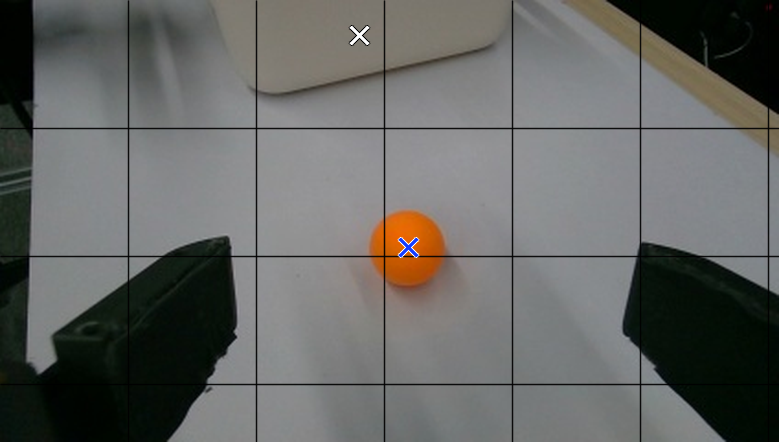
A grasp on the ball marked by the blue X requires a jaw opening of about 39 mm.
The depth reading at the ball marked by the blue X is 197 mm.
